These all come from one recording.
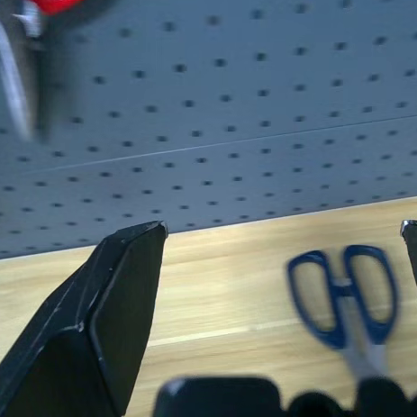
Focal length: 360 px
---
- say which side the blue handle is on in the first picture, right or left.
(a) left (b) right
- b
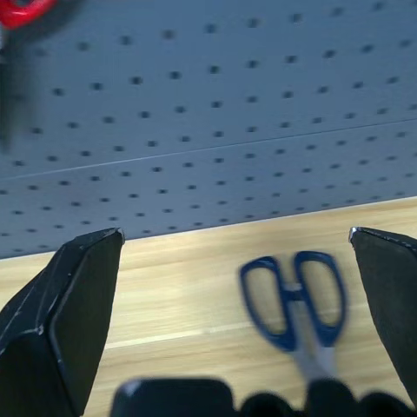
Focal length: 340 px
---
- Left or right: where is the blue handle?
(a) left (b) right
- b
